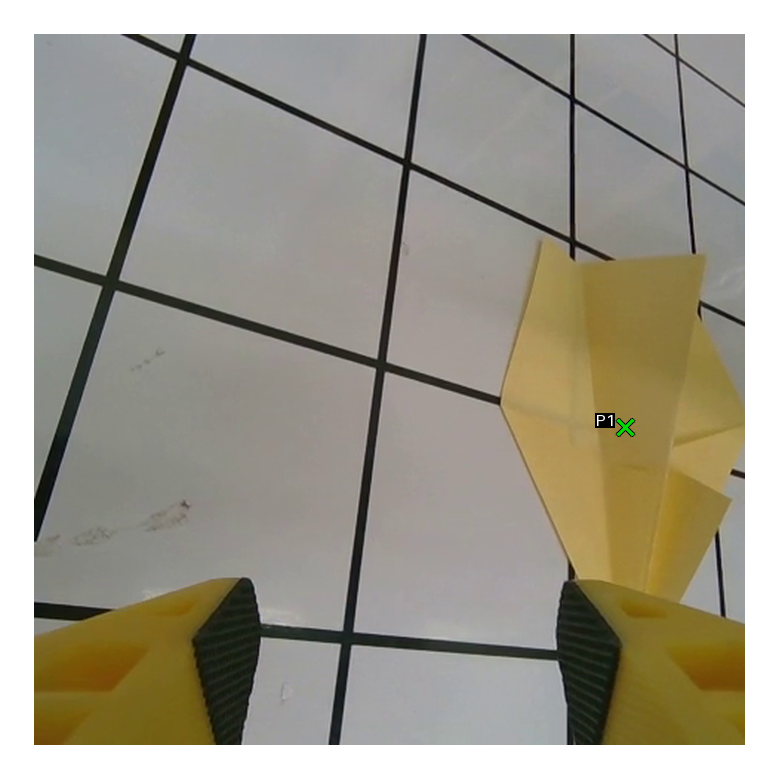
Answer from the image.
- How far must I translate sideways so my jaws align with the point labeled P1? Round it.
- right: 11 centimetres
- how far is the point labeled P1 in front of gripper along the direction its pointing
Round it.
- 18 centimetres
